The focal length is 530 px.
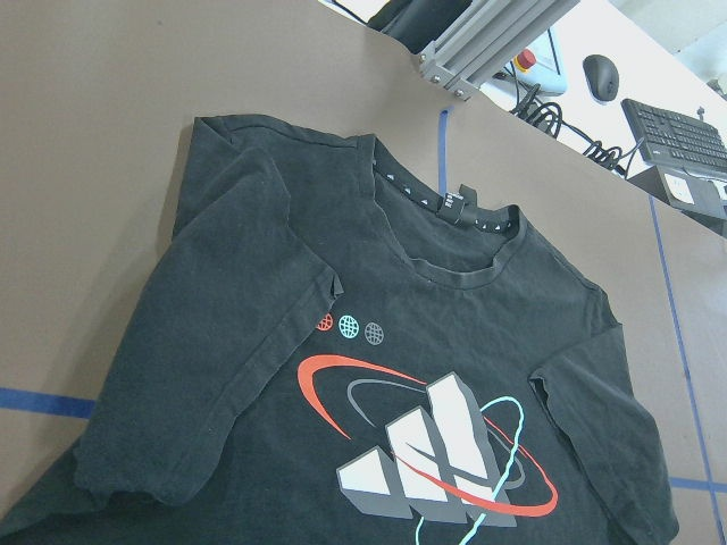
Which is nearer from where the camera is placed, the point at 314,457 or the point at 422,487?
the point at 314,457

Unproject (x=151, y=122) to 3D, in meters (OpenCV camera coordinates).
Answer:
(-0.147, -0.107, 0.366)

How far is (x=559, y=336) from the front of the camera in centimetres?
53.3

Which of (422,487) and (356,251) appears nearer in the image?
(422,487)

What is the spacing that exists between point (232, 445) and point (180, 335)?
77mm

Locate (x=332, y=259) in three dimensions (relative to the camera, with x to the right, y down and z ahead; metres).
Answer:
(-0.025, -0.013, 0.408)

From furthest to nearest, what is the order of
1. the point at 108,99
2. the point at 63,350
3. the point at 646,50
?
the point at 646,50 → the point at 108,99 → the point at 63,350

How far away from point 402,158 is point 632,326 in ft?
1.15

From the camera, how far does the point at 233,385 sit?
32.1cm

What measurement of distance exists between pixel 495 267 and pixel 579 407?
0.15 meters

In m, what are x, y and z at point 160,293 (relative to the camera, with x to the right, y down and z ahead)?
(-0.114, 0.010, 0.296)

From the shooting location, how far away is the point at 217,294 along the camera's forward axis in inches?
12.80

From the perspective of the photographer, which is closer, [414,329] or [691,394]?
[414,329]

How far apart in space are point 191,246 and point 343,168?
0.558 feet

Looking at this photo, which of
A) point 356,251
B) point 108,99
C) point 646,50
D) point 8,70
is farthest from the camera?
point 646,50

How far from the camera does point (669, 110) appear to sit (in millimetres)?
1186

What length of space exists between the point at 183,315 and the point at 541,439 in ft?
1.09

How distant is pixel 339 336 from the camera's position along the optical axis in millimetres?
390

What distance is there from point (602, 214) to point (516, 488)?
0.39m

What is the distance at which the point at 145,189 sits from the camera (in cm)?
34.8

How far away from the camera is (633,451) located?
0.49m

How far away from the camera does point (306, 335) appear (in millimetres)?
371

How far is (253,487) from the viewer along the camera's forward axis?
0.32 meters
